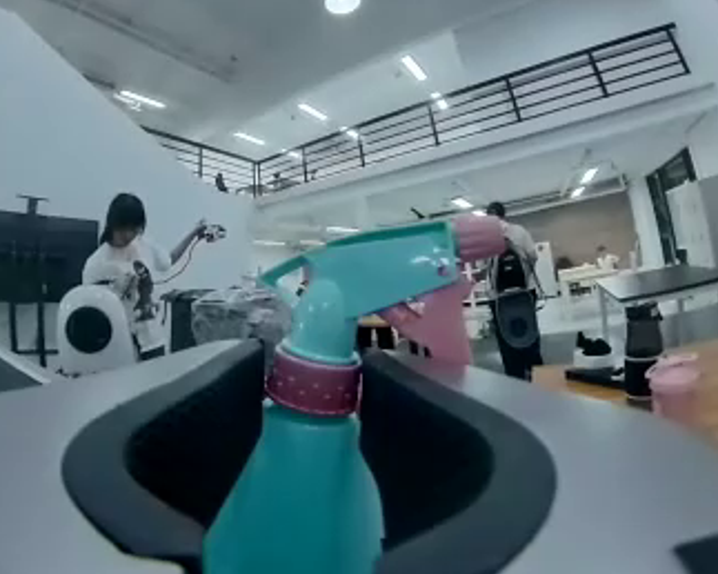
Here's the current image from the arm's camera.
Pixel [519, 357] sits 2.46 meters from the camera.
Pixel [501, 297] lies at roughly 2.38 meters from the camera.
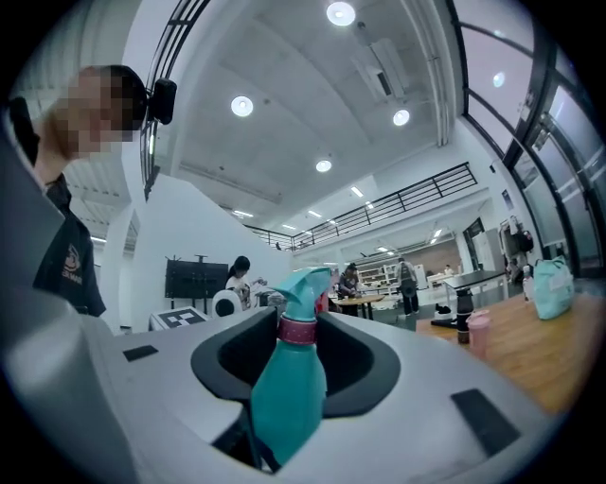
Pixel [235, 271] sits 1.76 meters from the camera.
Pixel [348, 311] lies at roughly 2.55 meters from the camera.
